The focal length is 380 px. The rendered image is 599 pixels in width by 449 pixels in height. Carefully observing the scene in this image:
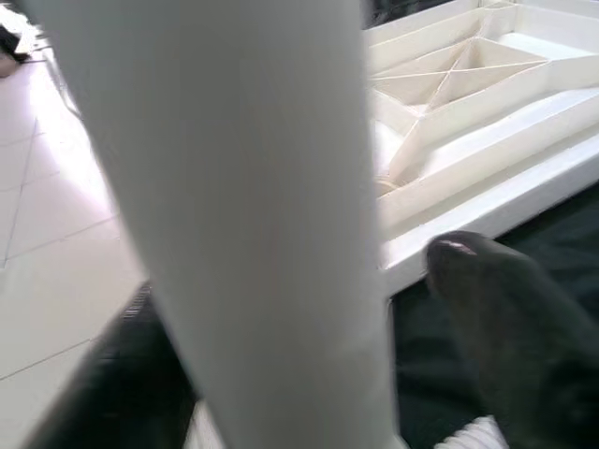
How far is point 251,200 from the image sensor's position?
0.180 feet

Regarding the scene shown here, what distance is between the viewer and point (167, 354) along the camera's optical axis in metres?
0.06

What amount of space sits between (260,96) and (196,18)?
13mm

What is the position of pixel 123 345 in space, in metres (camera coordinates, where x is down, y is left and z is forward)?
(0.020, 0.029, 0.061)

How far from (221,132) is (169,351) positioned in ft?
0.12

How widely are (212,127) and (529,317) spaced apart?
0.06m

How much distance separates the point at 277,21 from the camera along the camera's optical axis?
53mm

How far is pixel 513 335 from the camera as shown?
0.207ft

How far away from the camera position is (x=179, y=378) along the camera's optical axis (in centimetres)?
6.2

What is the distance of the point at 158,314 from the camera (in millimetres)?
67

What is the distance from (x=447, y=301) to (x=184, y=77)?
0.226 ft

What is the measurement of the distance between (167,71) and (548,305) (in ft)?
0.23

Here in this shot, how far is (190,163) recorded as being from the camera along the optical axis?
53 millimetres

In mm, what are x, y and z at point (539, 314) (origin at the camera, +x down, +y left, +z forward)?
(15, -40, 62)

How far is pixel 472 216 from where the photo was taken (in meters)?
0.22

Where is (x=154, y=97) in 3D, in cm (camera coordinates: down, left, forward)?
(-2.0, 2.4, 6.1)

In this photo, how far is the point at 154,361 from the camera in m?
0.06

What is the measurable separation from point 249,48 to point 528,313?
0.201 feet
